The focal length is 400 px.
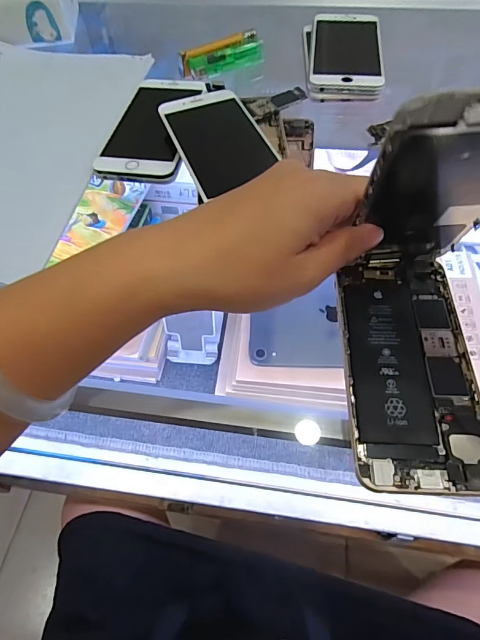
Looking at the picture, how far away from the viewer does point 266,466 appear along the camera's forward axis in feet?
1.511

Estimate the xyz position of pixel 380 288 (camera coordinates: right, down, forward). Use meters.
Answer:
(0.085, -0.019, 0.244)

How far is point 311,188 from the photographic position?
0.171 m

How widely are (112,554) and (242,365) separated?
0.291 metres

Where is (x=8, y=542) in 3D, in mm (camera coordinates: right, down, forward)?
(-577, 553, 1003)

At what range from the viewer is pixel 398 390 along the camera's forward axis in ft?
0.685

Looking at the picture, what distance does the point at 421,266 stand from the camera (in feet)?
0.822

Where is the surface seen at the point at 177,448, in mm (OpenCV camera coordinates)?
(-74, 150, 474)

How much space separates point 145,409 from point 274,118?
0.247 meters

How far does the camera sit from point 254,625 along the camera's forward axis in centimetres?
39.5

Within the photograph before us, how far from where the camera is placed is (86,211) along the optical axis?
19.07 inches

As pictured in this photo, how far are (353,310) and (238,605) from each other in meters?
0.365

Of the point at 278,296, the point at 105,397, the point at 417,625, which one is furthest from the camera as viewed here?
the point at 417,625

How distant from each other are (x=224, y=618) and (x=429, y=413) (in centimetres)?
34.3

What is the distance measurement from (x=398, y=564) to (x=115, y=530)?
71.4 cm

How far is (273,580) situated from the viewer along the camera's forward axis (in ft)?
1.494

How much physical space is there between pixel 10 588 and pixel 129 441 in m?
0.835

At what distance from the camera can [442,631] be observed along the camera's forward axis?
0.459 m

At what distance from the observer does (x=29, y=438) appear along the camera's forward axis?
1.578 ft

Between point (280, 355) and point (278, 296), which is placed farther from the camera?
point (280, 355)

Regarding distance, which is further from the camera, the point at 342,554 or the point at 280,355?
the point at 342,554

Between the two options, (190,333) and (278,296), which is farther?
(190,333)

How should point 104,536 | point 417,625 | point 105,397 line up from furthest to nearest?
point 104,536 → point 417,625 → point 105,397
